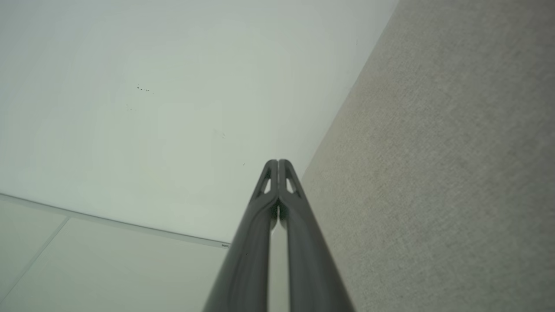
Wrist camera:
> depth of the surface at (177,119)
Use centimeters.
68.2
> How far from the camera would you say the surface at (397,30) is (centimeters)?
28.0
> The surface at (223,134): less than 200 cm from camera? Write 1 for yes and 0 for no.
1
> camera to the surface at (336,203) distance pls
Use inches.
12.5
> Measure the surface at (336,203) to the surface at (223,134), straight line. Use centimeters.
49.1
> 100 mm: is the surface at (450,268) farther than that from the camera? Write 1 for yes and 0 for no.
1
